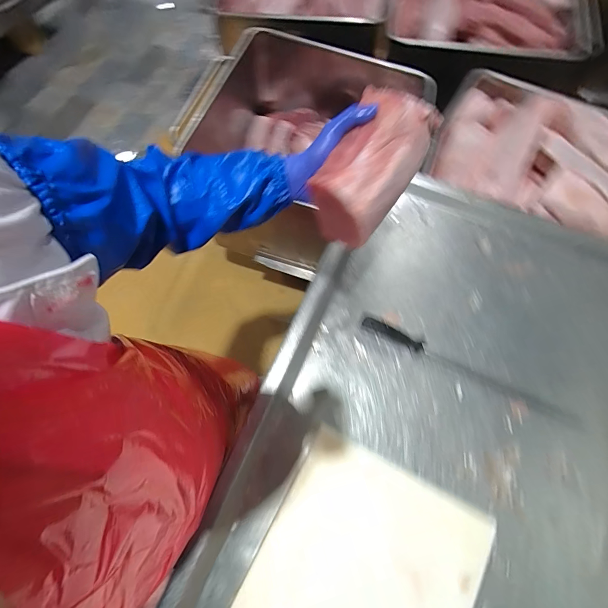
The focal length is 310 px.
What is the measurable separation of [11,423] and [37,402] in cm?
1.2

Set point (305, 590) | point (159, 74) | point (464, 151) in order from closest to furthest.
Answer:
point (305, 590) → point (464, 151) → point (159, 74)

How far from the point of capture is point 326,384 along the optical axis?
562mm

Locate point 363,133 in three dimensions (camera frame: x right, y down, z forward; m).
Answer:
(0.071, -0.202, 0.368)

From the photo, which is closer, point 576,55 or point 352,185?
point 352,185

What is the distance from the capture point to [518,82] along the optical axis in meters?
1.00

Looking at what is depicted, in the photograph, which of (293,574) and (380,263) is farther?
(380,263)

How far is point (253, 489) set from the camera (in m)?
0.51

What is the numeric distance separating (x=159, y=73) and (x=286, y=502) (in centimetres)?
245.2

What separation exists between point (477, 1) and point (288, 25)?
26.38 inches

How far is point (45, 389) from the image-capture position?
16.0 centimetres

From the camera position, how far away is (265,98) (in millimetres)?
1364

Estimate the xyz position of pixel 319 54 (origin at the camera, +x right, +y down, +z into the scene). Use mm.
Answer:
(62, -980, 1223)

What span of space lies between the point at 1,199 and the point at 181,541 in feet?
1.22

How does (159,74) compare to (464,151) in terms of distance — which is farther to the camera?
(159,74)

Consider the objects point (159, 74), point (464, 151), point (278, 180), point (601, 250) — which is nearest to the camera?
point (278, 180)

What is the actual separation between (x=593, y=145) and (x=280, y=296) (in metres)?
1.14

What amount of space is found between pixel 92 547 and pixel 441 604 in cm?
49.5

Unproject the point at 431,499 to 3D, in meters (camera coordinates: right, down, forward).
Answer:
(0.200, 0.308, 0.490)

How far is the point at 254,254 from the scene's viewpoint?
1238 mm

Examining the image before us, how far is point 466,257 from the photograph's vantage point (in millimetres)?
643

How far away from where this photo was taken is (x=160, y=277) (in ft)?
4.76

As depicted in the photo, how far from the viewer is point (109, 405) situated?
207 millimetres
